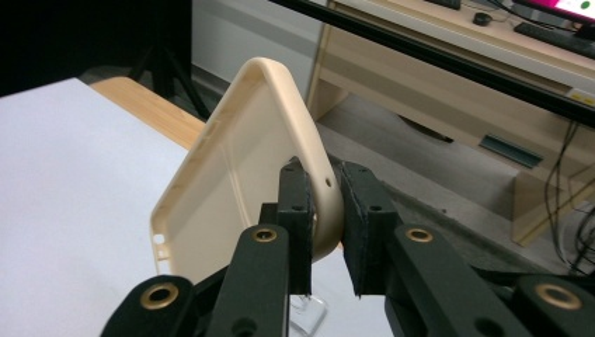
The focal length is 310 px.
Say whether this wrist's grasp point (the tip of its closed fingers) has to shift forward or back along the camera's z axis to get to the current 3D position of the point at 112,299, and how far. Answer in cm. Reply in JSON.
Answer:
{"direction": "forward", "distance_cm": 21.1}

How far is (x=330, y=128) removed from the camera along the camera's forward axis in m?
1.80

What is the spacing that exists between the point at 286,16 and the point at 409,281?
1525 mm

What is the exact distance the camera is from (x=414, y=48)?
901mm

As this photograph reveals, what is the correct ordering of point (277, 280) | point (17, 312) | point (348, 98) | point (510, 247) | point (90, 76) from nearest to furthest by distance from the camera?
point (277, 280), point (17, 312), point (510, 247), point (90, 76), point (348, 98)

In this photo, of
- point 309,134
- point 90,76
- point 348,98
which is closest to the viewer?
point 309,134

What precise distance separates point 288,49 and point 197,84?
0.72 meters

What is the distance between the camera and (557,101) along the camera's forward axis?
767 mm

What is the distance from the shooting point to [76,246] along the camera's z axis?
358mm

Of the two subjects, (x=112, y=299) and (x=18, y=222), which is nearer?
(x=112, y=299)

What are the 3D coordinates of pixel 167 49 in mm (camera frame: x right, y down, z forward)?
(-649, -602, 1530)

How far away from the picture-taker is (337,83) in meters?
1.49

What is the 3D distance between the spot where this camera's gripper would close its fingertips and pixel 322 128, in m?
1.70

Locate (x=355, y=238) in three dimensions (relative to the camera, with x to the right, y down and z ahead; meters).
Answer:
(0.016, 0.019, 0.083)

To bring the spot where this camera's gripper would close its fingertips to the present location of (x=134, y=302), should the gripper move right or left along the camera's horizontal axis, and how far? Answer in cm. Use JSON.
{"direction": "left", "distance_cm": 3.8}

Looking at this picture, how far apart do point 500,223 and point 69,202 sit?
1674 millimetres

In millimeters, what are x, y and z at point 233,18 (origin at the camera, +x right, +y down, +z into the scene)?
(-324, -778, 1572)

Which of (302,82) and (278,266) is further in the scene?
(302,82)

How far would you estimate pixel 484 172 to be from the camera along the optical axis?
1.75 metres

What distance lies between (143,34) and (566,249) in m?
2.16

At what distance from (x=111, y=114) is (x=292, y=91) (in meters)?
0.54

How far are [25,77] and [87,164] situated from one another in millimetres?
1154

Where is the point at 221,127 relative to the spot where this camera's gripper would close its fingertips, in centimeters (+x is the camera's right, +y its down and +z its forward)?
(-5.7, -3.5, 8.3)

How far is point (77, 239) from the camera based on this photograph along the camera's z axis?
14.37 inches

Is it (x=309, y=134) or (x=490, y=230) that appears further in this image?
(x=490, y=230)

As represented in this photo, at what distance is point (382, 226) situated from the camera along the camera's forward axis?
0.08 metres

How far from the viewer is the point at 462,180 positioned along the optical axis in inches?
65.19
